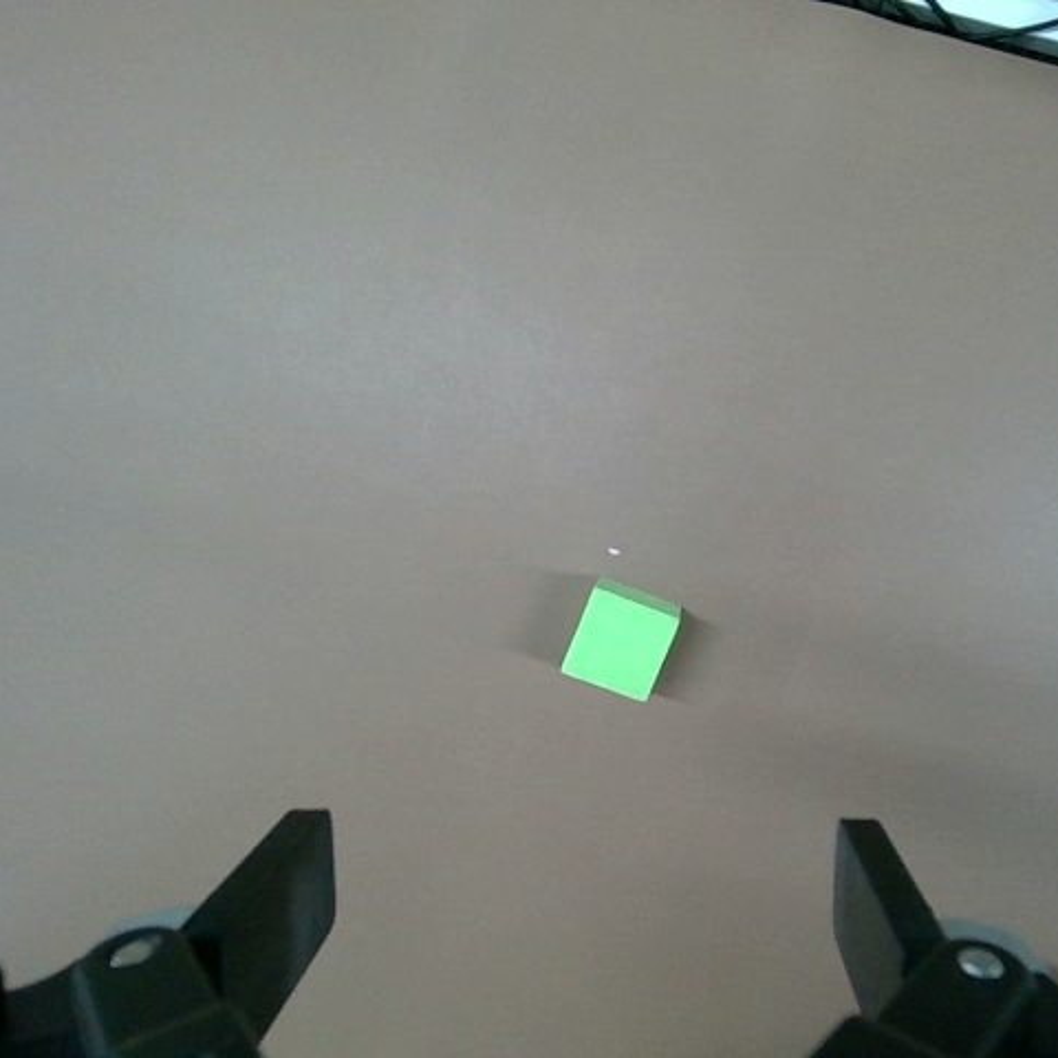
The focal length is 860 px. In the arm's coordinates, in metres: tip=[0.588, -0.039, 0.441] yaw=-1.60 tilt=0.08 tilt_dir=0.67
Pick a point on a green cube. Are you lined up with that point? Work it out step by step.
Green cube: at (624, 633)
Where the gripper would land: (657, 619)
Error right in the picture ≈ -0.021 m
Error up in the picture ≈ -0.009 m
Picture right, in the arm's axes = (cos(yaw), sin(yaw)) = (cos(-1.60), sin(-1.60)) = (-0.029, -1.000)
Picture up, in the arm's axes = (-sin(yaw), cos(yaw)) = (1.000, -0.029)
Move = error right × picture right + error up × picture up = -0.021 × (-0.029, -1.000) + (-0.009) × (1.000, -0.029) = (-0.008, 0.021) m
New position = tip + move = (0.588, -0.039) + (-0.008, 0.021) = (0.580, -0.018) m
Length of the move = √((-0.008)² + 0.021²) = 0.022 m
Lined up (within 0.02 m)? 0.022 ≥ 0.02, so no
